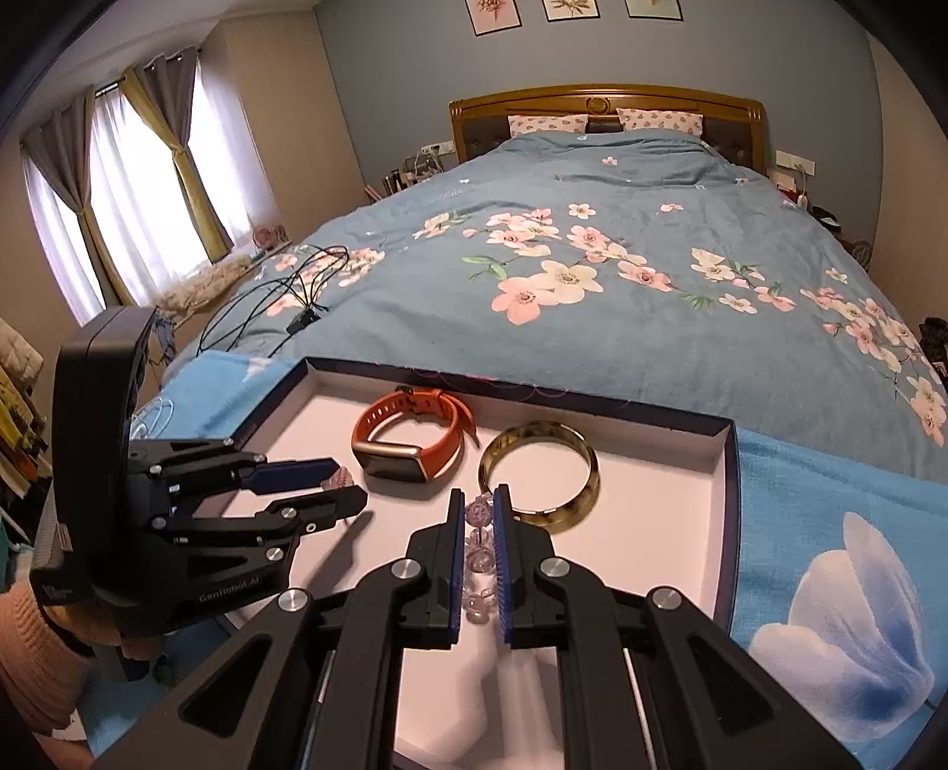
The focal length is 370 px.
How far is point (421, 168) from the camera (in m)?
2.067
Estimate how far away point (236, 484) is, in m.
0.158
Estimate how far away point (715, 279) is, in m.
0.476
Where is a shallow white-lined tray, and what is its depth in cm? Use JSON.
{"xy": [481, 704], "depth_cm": 11.3}
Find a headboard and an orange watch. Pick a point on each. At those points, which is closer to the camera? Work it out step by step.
Headboard: at (475, 132), depth ≈ 171.1 cm
Orange watch: at (380, 458), depth ≈ 19.2 cm
Comparison: 19.2 < 171.1
Closer: orange watch
